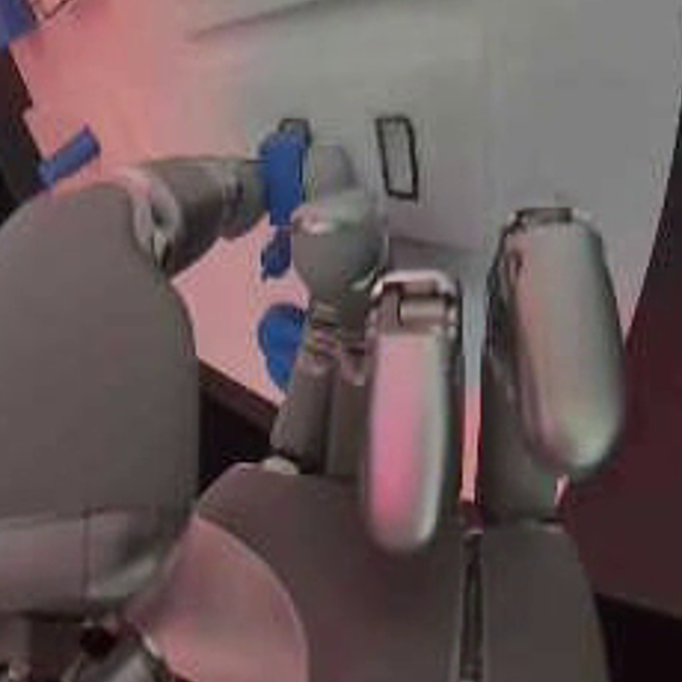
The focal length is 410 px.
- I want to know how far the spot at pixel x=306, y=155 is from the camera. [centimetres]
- Depth: 12.4 centimetres.
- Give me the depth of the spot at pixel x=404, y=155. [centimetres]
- Around 11.6 centimetres.
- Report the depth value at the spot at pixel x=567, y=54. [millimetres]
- 80 millimetres or so.
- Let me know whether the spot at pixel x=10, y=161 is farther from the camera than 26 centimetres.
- Yep
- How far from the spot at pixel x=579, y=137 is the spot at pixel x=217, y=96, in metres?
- That's roughly 0.128 metres.
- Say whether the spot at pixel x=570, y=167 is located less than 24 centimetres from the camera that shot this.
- Yep
